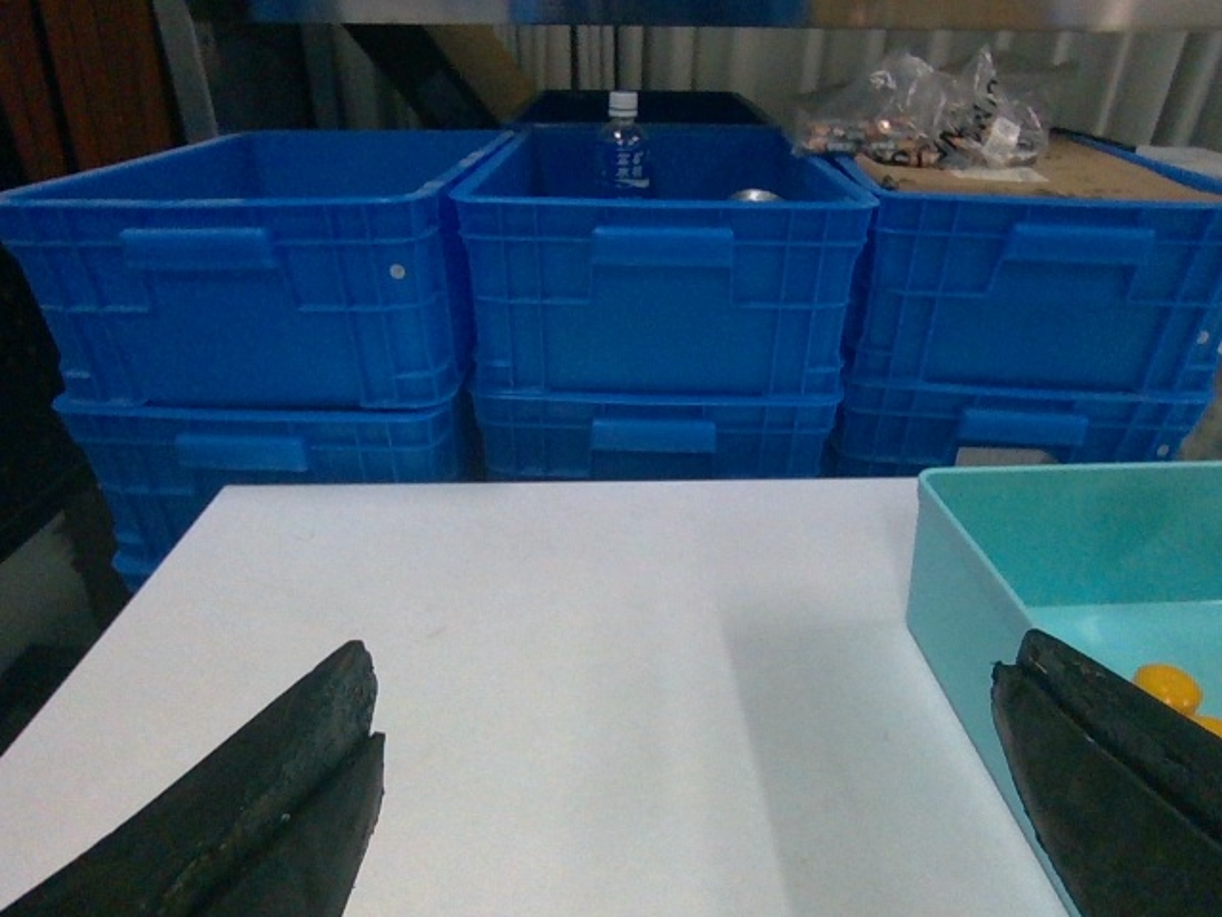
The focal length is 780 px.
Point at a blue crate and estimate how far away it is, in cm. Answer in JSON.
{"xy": [690, 291], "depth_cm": 58.1}
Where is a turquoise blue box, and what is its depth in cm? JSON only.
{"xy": [1096, 554], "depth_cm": 45.9}
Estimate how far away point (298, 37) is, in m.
1.098
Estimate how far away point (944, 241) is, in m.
0.598
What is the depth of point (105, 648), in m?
0.450
